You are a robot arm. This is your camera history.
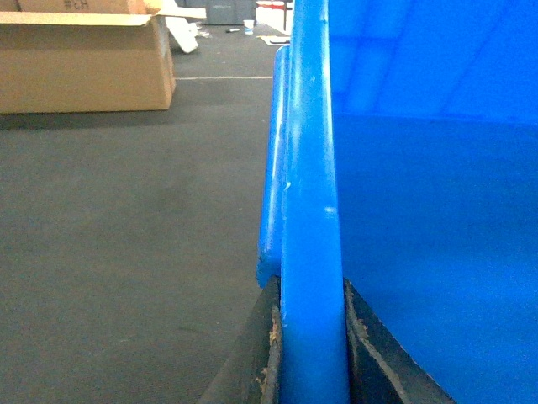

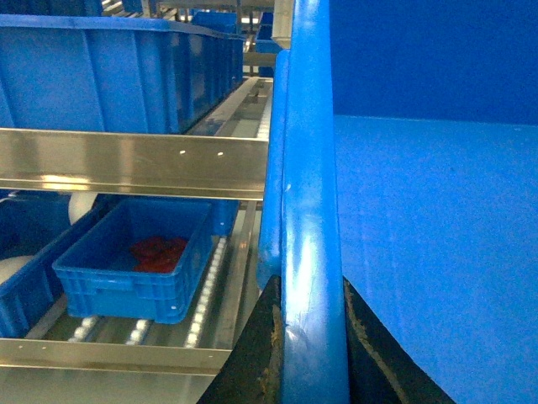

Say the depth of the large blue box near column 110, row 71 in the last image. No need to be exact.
464 mm.
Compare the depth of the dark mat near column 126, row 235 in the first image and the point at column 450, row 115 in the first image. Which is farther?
The dark mat near column 126, row 235 in the first image.
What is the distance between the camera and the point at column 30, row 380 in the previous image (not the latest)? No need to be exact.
344 mm.
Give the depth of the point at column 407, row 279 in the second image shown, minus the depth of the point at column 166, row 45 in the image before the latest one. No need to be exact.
-781 mm.
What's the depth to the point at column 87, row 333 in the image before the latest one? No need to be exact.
389 mm.
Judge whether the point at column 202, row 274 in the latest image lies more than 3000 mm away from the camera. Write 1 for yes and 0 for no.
0
